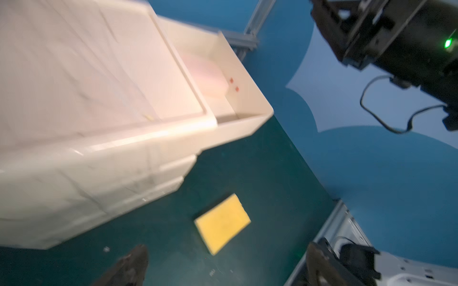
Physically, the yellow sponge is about four inches in length.
